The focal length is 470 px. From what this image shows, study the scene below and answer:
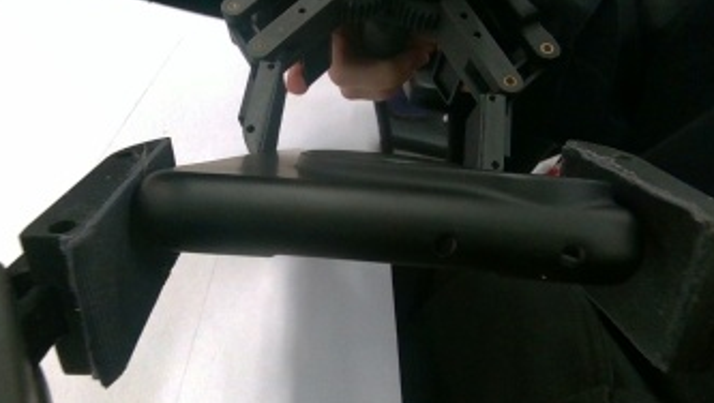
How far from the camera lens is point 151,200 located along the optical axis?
8.2cm

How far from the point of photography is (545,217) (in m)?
0.081

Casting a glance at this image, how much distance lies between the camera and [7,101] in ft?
1.036

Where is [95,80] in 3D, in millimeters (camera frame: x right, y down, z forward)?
(-209, -97, 362)

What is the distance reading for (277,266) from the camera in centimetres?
27.9

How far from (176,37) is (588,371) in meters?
0.435

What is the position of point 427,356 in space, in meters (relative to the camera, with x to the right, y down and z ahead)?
(0.040, 0.088, 0.264)

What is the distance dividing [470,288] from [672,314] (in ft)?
0.679

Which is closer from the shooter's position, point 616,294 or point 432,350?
point 616,294

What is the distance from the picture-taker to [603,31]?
12.45 inches

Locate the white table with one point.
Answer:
(20, 88)

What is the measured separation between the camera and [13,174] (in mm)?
272

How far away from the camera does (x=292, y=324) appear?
25.4cm

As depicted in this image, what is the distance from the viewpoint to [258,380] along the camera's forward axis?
225 mm

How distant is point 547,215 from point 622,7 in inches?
12.40

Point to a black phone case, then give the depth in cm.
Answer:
(387, 215), 8.0 cm

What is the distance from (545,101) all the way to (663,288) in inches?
11.47

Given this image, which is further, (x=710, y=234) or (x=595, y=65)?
(x=595, y=65)

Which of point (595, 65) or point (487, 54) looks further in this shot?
point (595, 65)
